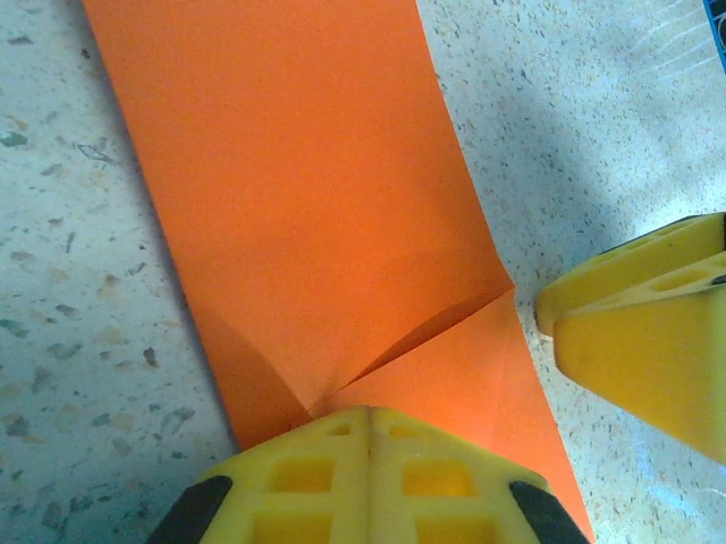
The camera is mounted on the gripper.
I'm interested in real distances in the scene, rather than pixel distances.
How far is it from the spot at pixel [264, 298] over to the spot at pixel [38, 261]? Use a full sentence.
From the spot at pixel [264, 298] to the spot at pixel [38, 261] it is 39mm.

Depth-wise, how much farther is the spot at pixel [439, 71] than the spot at pixel [38, 255]? Use a full sentence.
With the spot at pixel [38, 255] set to zero depth, the spot at pixel [439, 71] sits at 74mm.

Estimate the distance between the camera and the spot at pixel [38, 261]. Use a full sentence.
The estimated depth of the spot at pixel [38, 261] from the camera is 70mm.

Checking: how far is the spot at pixel [541, 70] from my camera right now? Use a full sentence.
From the lens, the spot at pixel [541, 70] is about 189mm away.

What's the camera depth reading for the spot at pixel [238, 385]? Use a full sentence.
Measured from the camera, the spot at pixel [238, 385] is 85mm away.

